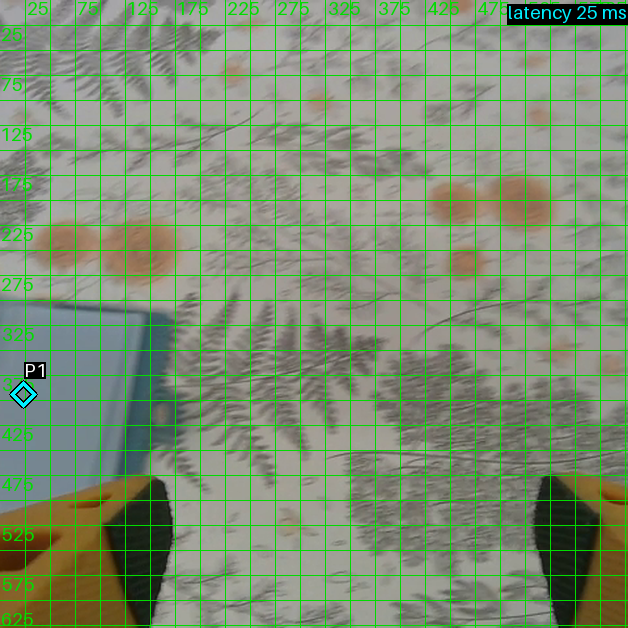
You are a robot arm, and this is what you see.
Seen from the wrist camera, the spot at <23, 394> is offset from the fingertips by 15.3 cm left.
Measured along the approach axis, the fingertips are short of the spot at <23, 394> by 12.7 cm.
